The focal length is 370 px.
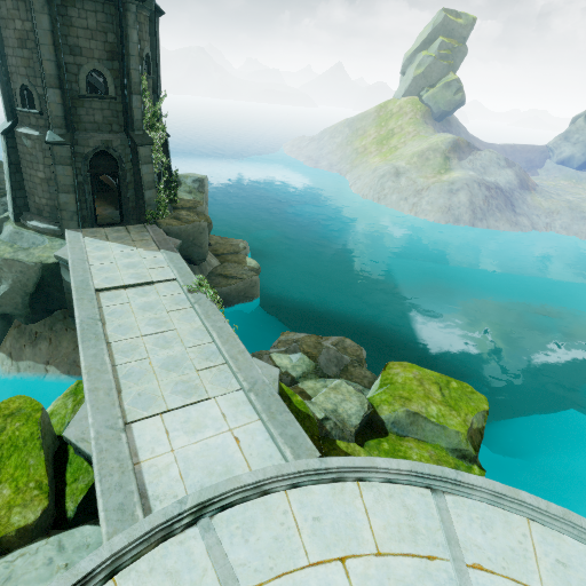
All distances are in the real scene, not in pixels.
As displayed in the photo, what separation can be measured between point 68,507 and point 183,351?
14.0 ft

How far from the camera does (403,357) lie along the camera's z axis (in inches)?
1181

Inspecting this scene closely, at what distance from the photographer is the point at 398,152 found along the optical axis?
54.1 m

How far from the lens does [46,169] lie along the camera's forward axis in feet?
50.6

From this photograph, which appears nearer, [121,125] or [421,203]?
[121,125]

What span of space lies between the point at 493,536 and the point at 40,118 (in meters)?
20.1

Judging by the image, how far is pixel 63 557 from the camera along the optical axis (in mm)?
6207

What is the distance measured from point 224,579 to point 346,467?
296cm

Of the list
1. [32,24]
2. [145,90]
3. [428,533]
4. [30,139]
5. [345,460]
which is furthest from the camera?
[145,90]

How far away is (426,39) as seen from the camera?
2456 inches

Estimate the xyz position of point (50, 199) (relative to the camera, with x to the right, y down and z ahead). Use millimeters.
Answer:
(-11282, -4348, 16056)

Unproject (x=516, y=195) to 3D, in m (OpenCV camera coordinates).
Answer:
(27.27, -12.14, 46.61)

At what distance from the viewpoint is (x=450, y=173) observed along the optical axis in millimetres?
46089

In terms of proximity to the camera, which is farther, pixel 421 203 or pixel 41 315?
pixel 421 203

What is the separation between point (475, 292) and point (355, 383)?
90.2ft

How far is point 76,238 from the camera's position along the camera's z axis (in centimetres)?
1523

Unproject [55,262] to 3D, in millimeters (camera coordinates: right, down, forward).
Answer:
(-9882, -1269, 14468)

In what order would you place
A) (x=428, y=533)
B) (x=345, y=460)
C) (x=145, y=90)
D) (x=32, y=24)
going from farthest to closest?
1. (x=145, y=90)
2. (x=32, y=24)
3. (x=345, y=460)
4. (x=428, y=533)

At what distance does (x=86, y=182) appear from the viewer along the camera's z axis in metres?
15.8

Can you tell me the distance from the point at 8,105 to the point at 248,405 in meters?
16.9

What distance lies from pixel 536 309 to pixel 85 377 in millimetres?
39252

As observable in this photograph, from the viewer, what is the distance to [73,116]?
1466 cm

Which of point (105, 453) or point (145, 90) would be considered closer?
point (105, 453)
